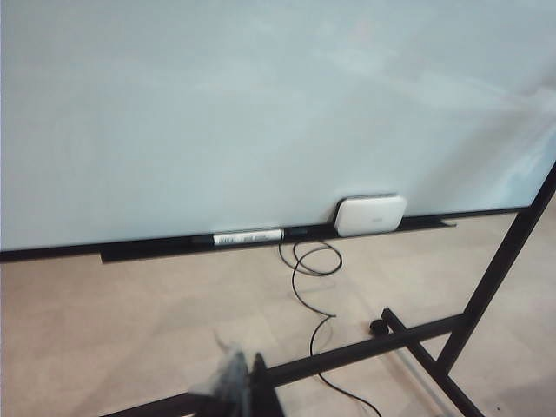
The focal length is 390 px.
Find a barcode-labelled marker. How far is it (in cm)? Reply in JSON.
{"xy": [247, 237], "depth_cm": 56.6}
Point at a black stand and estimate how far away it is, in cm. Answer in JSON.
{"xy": [487, 287], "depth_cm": 102.6}
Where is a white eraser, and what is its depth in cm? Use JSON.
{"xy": [372, 215], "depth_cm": 63.3}
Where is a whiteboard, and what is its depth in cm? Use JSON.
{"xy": [217, 112], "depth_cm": 46.4}
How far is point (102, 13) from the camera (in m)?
0.37
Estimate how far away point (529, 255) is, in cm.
214.0
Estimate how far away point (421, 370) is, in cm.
130.8
